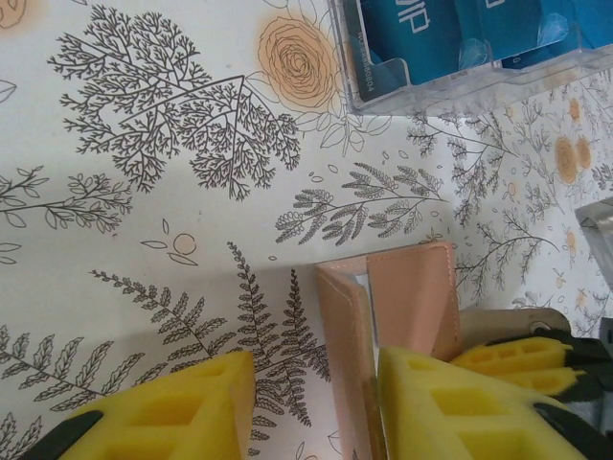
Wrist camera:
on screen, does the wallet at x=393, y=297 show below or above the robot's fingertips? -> Above.
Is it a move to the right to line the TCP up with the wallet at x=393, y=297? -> Yes.
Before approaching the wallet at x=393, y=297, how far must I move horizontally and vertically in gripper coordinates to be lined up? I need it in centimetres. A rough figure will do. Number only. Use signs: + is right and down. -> 4, 3
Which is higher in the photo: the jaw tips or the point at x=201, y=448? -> The jaw tips.
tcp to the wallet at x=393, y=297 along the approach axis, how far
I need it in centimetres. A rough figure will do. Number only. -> 8
